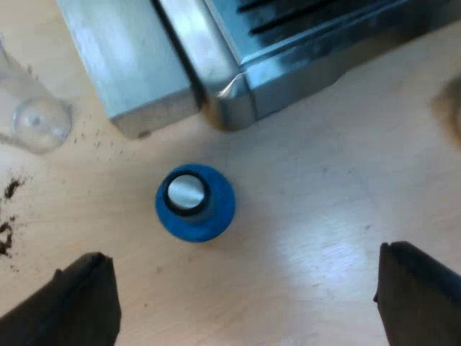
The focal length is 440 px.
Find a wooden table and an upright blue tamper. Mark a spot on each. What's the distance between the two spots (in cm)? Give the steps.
Wooden table: pixel (324, 180), depth ≈ 29.4 cm
Upright blue tamper: pixel (195, 202), depth ≈ 22.1 cm
Difference across the image ≈ 8.1 cm
Depth difference = 29.4 − 22.1 = 7.3 cm
Straight-line distance = √(difference across the image² + depth difference²) = √(8.1² + 7.3²) = 10.9 cm
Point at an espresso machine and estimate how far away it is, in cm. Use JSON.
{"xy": [288, 50], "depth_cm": 25.3}
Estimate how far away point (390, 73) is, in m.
0.308
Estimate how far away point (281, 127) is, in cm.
30.0
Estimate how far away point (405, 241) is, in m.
0.288
